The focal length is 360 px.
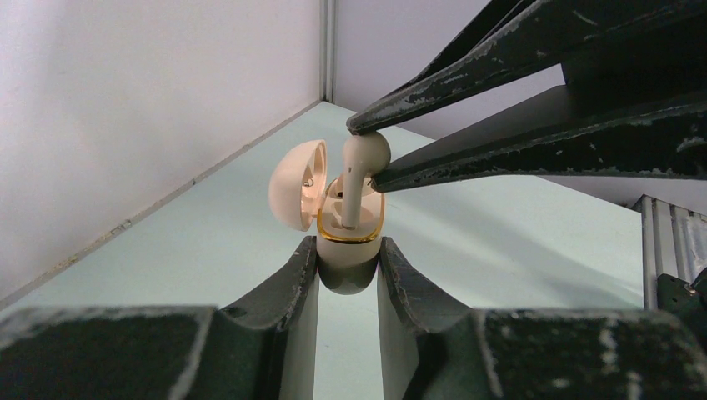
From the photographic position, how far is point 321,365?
16.21 inches

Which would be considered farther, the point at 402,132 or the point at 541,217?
the point at 402,132

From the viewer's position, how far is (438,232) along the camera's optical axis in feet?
1.907

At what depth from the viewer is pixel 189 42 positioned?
0.550 m

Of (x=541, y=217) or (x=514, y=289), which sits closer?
(x=514, y=289)

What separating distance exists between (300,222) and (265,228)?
466mm

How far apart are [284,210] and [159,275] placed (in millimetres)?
458

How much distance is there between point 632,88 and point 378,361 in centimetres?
40.0

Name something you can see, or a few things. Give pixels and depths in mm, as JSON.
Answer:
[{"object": "white earbud", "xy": [363, 158], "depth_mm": 109}, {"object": "cream charging case", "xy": [349, 260], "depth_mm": 118}]

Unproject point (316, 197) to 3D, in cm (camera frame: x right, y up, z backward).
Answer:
(-1.4, 0.1, -13.0)

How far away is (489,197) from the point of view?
657 mm

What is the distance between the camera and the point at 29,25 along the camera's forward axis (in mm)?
382

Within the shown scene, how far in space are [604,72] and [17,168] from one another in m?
0.569

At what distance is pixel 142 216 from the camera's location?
0.577m

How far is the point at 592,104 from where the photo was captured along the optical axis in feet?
0.281

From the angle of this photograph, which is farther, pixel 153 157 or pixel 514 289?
pixel 153 157

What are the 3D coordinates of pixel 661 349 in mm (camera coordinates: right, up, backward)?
(27, -13, -32)

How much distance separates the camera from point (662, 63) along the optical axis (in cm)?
9.0
